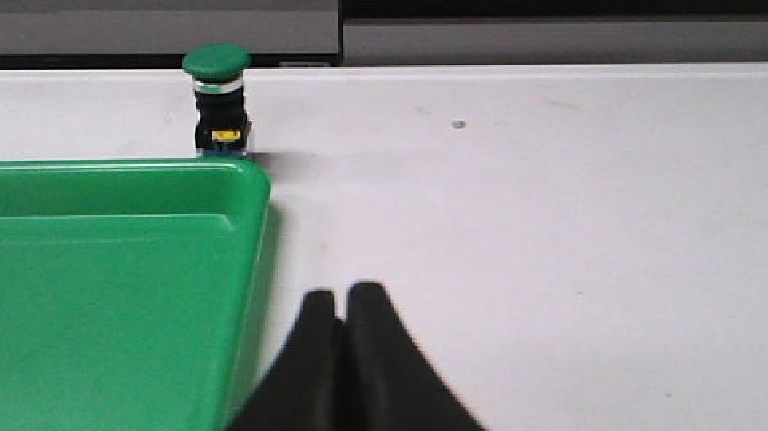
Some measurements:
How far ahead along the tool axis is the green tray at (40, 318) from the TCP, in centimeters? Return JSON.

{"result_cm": 21.9}

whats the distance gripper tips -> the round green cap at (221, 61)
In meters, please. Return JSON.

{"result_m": 0.338}

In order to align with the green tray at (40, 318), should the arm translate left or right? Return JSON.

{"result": "left"}

